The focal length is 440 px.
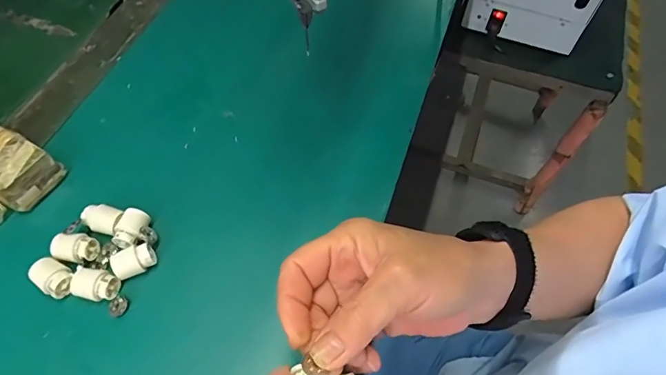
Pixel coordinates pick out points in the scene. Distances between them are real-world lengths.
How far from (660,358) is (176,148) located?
36.9 centimetres

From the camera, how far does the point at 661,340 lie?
0.224 m

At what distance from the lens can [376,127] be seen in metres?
0.421

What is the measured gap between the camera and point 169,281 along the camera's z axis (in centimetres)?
33.0

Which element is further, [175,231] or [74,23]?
[74,23]

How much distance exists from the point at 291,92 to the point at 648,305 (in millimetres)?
327

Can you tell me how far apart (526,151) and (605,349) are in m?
1.197

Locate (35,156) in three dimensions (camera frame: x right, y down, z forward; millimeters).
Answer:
(-236, -24, 351)

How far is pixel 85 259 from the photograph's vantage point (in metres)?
0.324

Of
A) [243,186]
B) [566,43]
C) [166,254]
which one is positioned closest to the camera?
[166,254]

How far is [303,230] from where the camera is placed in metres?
0.367

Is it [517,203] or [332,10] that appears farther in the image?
[517,203]

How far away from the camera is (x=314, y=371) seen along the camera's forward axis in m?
0.217

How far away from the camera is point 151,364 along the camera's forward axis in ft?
0.985

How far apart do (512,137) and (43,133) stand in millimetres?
1273

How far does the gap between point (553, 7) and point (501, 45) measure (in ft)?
0.362

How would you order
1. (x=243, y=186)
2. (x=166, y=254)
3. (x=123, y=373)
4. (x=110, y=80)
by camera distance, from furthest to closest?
(x=110, y=80)
(x=243, y=186)
(x=166, y=254)
(x=123, y=373)

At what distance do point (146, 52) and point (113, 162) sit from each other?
134mm

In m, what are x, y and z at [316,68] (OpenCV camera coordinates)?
(-0.017, -0.121, 0.451)

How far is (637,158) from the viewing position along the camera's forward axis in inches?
52.24

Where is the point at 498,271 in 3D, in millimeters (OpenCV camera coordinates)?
(94, 48, 252)

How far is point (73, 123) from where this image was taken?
16.00 inches
